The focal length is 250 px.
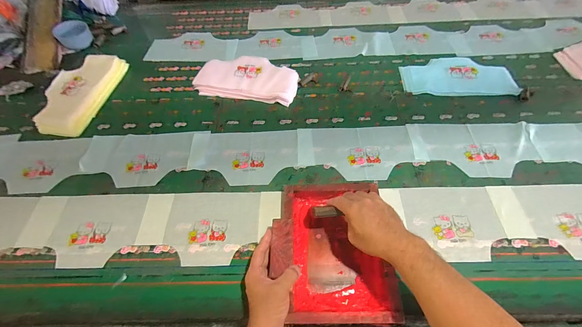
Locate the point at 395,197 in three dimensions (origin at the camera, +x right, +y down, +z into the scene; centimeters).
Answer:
(24.6, 7.9, 59.4)

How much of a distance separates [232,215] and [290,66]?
0.558 meters

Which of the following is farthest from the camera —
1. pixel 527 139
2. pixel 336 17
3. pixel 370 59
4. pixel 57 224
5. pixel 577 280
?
pixel 336 17

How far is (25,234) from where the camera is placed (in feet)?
1.970

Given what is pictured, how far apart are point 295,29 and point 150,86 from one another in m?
0.583

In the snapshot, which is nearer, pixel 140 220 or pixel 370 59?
pixel 140 220

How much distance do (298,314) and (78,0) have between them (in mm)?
1487

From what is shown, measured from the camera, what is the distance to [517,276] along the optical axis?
49.9 centimetres

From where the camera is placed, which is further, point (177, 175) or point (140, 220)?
point (177, 175)

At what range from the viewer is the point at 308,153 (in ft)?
2.203

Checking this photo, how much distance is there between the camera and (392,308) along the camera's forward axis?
1.454 feet

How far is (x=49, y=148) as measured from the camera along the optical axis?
71.5 cm

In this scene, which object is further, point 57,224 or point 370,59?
point 370,59

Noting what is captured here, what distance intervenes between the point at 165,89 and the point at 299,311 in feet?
2.543

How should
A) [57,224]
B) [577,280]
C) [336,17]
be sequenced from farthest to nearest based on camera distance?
[336,17], [57,224], [577,280]

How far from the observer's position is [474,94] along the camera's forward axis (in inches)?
30.36

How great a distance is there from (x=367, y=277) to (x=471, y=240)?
244mm

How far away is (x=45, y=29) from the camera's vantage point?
3.330 feet

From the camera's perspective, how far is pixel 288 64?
2.879ft

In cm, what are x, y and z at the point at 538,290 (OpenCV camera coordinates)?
(47.4, 24.4, 48.5)

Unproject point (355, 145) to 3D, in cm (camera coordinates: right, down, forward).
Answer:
(17.5, -4.7, 68.0)

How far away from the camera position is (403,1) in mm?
1081

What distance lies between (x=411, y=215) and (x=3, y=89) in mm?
1337
